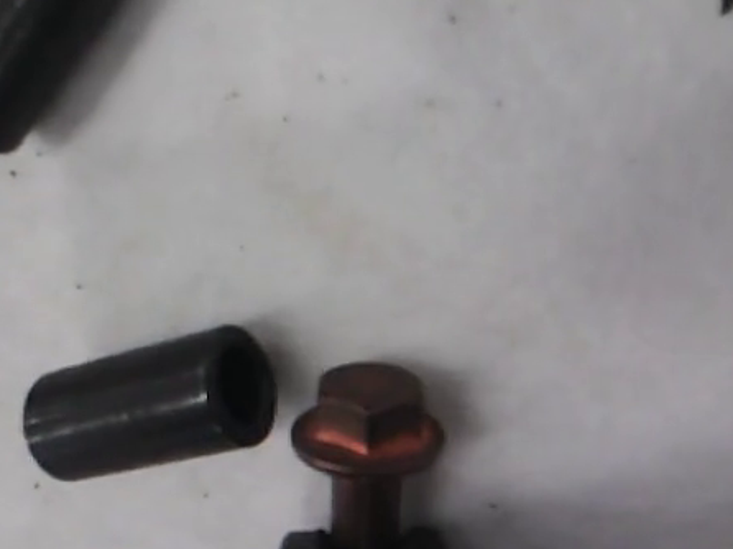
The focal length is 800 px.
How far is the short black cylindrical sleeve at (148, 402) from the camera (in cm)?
10.3
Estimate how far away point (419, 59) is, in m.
0.10
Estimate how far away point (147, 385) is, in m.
0.10
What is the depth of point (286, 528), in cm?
11.9
